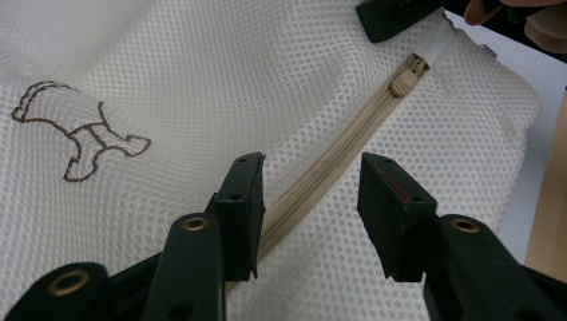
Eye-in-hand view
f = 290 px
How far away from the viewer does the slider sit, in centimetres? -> 17.9
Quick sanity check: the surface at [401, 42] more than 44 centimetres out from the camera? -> No.
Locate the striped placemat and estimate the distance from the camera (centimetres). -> Not in the image.
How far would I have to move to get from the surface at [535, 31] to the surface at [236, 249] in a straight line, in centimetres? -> 22.3
